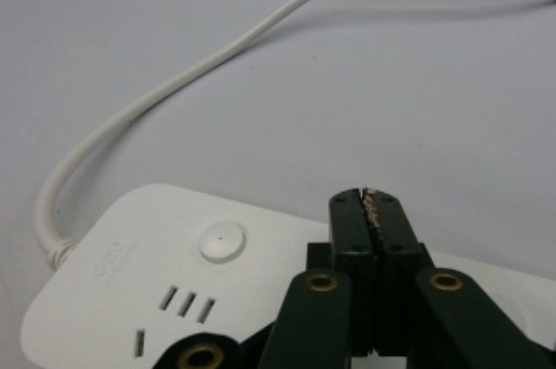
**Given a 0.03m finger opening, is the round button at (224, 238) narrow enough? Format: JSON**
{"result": true}

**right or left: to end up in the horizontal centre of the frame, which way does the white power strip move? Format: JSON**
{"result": "right"}

